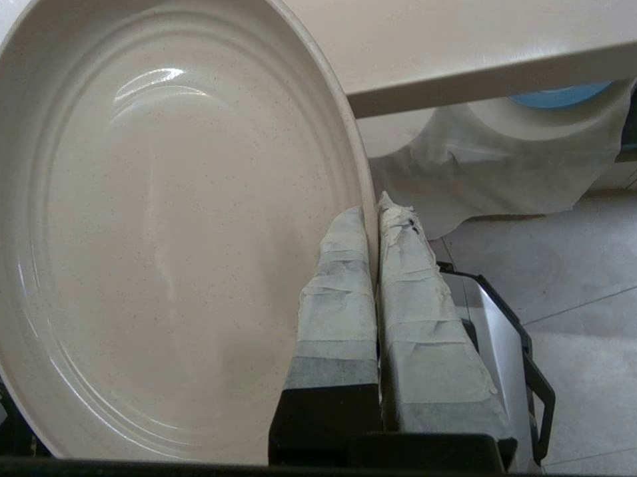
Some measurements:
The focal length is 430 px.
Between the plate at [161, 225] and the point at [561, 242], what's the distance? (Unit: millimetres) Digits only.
1043

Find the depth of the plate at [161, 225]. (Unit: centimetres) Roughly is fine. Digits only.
20

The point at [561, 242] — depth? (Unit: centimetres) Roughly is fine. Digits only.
101

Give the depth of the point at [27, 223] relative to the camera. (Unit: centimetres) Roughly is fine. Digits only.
21

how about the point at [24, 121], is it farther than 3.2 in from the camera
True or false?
true

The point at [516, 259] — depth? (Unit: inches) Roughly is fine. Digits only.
42

